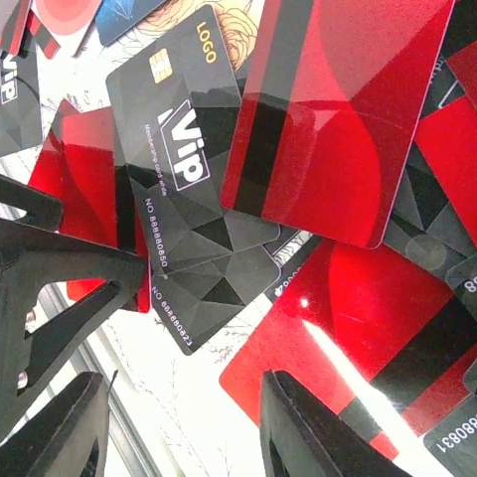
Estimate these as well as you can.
The correct sideways move for the gripper to line up with the large red card near (344, 57) is to the right.
Left/right direction to push the black Vip card near (174, 94) to the large red card near (344, 57): right.
